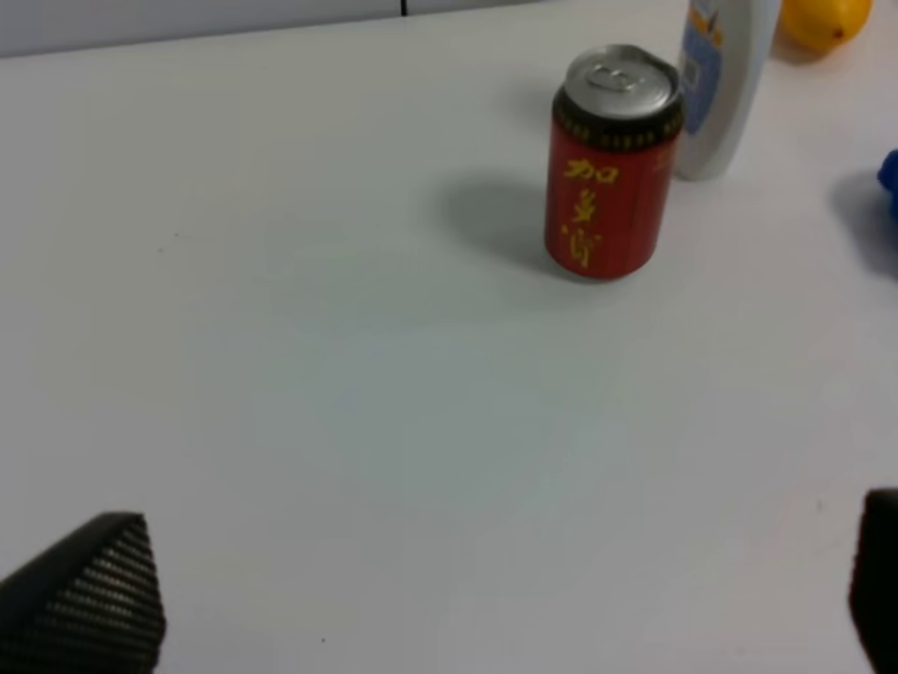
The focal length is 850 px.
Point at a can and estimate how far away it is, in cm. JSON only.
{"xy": [619, 98], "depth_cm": 40.8}
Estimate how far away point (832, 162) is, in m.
0.543
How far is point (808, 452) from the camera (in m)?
0.408
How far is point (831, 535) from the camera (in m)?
0.380
